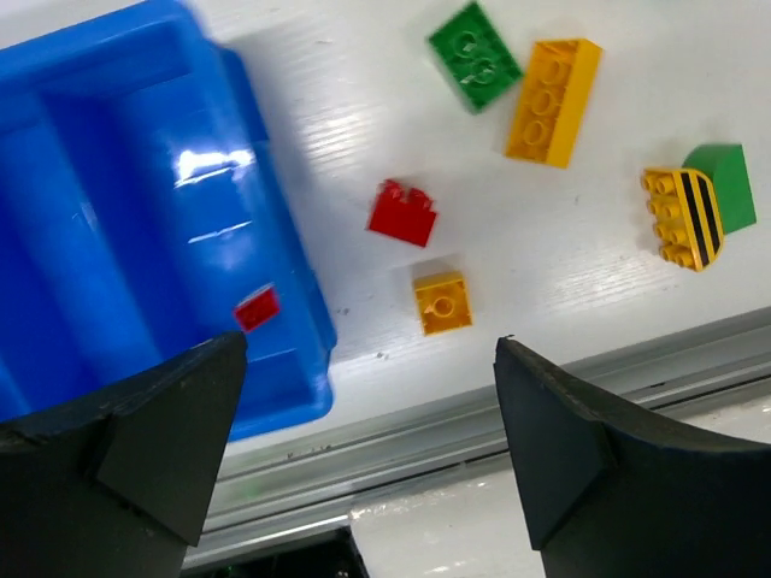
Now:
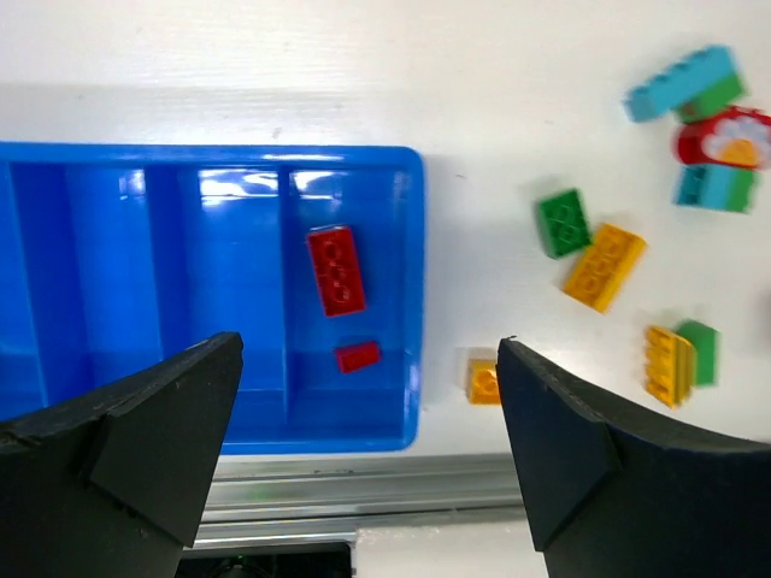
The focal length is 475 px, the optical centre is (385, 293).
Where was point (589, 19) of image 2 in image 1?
out of view
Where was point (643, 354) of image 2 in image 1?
[648, 210]
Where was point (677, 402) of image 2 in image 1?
[705, 261]
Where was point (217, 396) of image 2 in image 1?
on the gripper
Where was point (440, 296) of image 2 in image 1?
[350, 211]
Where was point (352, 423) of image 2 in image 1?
[265, 398]
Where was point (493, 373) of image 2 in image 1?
[443, 290]
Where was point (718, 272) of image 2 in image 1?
[730, 62]
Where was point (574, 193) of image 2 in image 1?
[473, 8]
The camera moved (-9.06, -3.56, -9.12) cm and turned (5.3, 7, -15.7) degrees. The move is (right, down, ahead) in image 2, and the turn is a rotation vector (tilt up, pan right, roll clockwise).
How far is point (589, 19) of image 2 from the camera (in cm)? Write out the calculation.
Same point in image 1: out of view, so can't triangulate
Depth ≈ 34.5 cm
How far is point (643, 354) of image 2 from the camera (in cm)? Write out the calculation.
Same point in image 1: (648, 210)
Lens distortion: small
Corrected for the turn = (648, 210) rotated by (-5.3, -7, 15.7) degrees = (582, 319)
Shift in x = 582 − 643 = -61 px
Pixels from centre = 582 − 385 = 197 px
Depth = (focal length × move right − pixels from centre × move ahead) ÷ shift = (475 × (-9.06) − 197 × (-9.12)) ÷ (-61) = (-4303.5 − (-1796.64)) ÷ (-61) = -2506.86 ÷ (-61) = 41.1 cm
